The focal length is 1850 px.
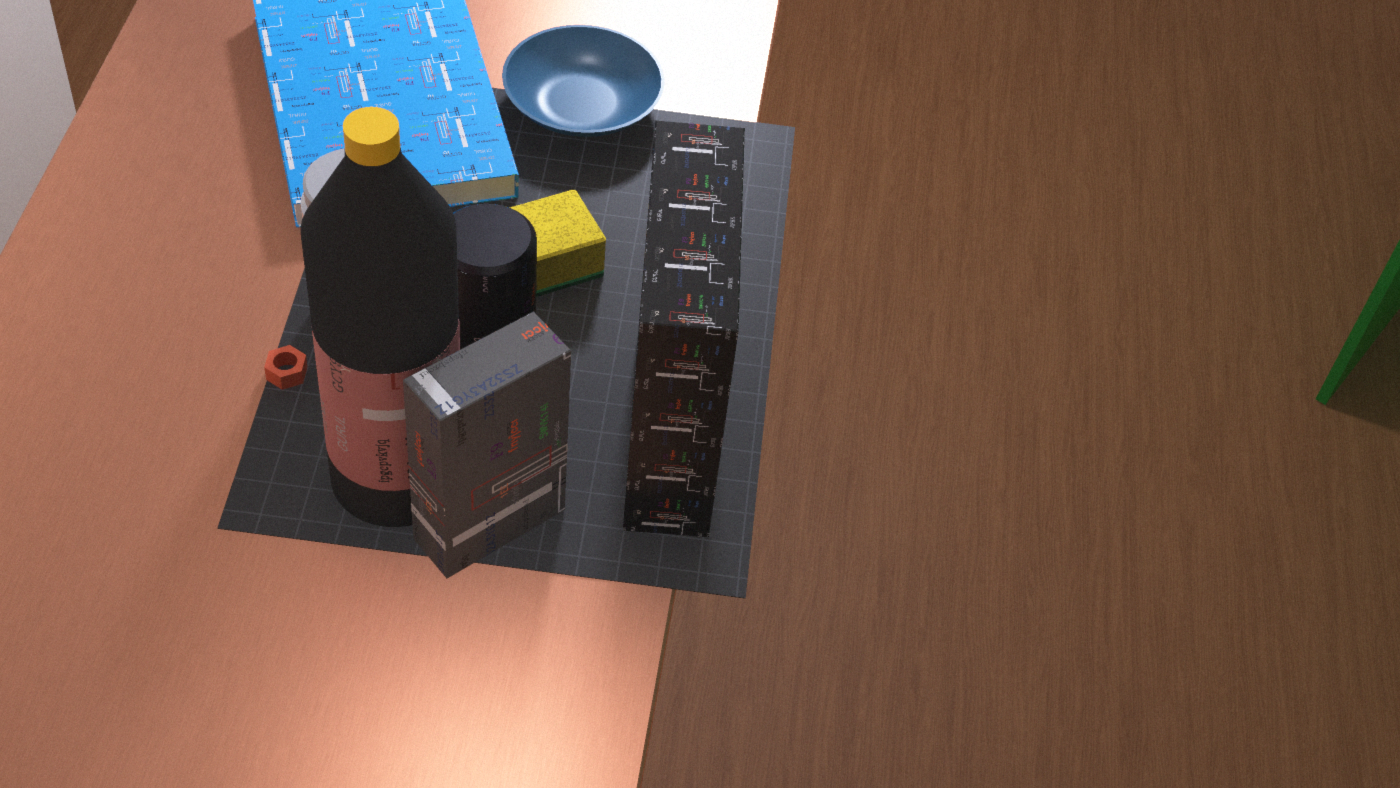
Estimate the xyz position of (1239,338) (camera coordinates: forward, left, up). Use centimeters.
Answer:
(234.2, -68.3, 7.0)

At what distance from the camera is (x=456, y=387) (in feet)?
3.54

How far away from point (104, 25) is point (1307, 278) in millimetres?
1658

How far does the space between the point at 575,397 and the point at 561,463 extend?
0.11 meters

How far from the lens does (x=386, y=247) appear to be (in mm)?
1023

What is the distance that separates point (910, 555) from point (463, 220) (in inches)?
39.19

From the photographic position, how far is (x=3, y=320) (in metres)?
1.29

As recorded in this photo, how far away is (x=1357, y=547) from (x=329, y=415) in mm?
1416

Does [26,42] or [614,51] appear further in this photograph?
[26,42]

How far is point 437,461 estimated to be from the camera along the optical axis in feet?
3.60

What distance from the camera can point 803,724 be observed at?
1.94 meters

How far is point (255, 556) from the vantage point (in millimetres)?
1187

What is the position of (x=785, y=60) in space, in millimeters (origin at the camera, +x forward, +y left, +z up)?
(2616, -121, 471)

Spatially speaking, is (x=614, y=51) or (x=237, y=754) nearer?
(x=237, y=754)

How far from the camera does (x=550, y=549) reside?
47.54 inches

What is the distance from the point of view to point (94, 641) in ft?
3.73
